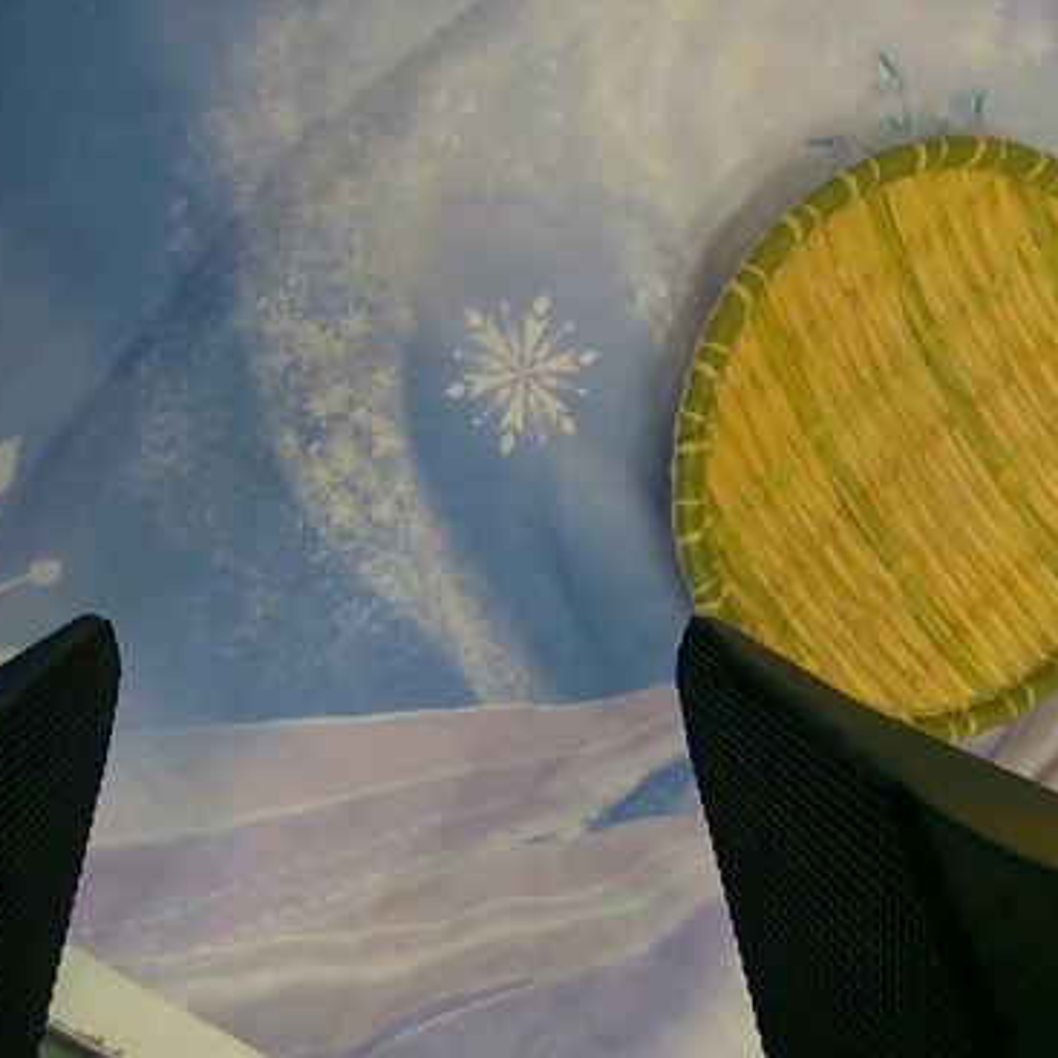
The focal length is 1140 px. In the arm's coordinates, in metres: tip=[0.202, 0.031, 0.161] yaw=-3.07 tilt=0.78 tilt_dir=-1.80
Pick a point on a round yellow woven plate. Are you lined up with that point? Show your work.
Round yellow woven plate: pixel (932, 433)
Spot straight below the gripper: (239, 506)
Offset right in the picture ≈ 0.205 m
Offset up in the picture ≈ 0.015 m
Picture right, in the arm's axes = (cos(yaw), sin(yaw)) = (cos(-3.07), sin(-3.07)) = (-0.997, -0.072)
Picture up, in the arm's axes = (-sin(yaw), cos(yaw)) = (0.072, -0.997)
Move = offset right × picture right + offset up × picture up = 0.205 × (-0.997, -0.072) + 0.015 × (0.072, -0.997) = (-0.203, -0.030) m
Goal = tip + move = (0.202, 0.031) + (-0.203, -0.030) = (-0.001, 0.001) m
Length of the move = √((-0.203)² + (-0.030)²) = 0.205 m
Lined up (within 0.02 m)? 0.205 ≥ 0.02, so no
